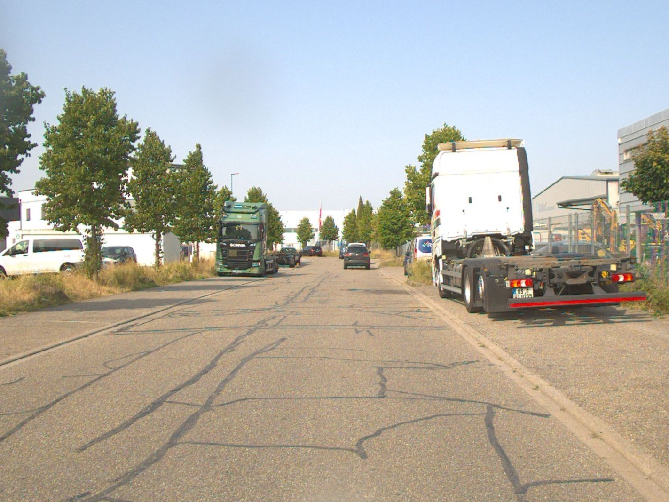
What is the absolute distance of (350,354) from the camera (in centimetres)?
1014

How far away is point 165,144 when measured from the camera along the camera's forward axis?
31595 mm

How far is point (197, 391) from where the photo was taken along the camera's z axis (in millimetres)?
7717

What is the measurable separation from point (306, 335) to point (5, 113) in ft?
29.1

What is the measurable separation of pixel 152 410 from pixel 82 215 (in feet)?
56.2

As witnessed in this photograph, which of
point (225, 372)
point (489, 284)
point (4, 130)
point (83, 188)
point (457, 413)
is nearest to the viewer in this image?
point (457, 413)

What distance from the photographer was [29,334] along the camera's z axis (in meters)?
13.2

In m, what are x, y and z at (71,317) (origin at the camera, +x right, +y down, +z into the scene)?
(-5.46, 1.31, 16.01)

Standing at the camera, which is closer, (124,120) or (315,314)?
(315,314)

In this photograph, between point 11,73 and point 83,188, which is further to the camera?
point 83,188

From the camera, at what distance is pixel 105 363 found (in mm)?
9925

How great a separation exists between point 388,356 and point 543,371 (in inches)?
85.1

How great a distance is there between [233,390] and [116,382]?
5.08ft

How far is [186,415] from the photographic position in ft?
22.0

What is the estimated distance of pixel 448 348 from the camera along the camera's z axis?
35.3ft

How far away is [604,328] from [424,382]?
16.3ft

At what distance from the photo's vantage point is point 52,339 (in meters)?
12.6

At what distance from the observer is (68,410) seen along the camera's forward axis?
709 centimetres

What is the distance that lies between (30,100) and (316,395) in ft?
37.6

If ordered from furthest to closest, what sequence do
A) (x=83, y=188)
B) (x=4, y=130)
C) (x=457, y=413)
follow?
(x=83, y=188) > (x=4, y=130) > (x=457, y=413)

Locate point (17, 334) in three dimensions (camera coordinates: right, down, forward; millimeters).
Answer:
(-5392, 1351, 13168)

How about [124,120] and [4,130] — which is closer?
[4,130]

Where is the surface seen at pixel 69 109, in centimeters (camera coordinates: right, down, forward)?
(-789, -403, 2286)
